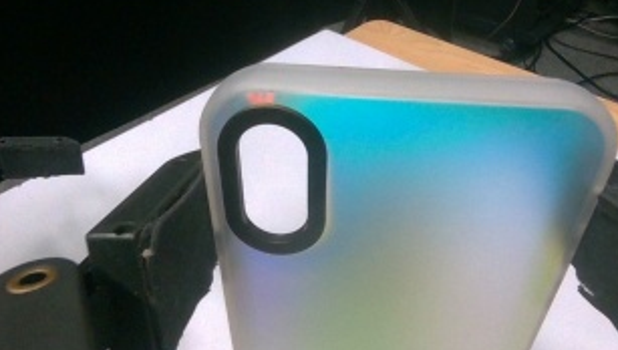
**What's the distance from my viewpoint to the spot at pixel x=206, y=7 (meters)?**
Approximately 1.140 meters.

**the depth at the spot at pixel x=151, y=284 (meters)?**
0.069 meters or so.

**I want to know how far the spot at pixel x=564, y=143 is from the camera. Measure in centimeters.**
Approximately 6.6 centimeters.

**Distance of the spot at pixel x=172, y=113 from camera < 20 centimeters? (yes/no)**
no

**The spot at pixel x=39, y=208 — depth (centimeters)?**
Roughly 38.6 centimeters from the viewpoint.

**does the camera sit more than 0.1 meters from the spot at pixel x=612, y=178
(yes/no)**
no

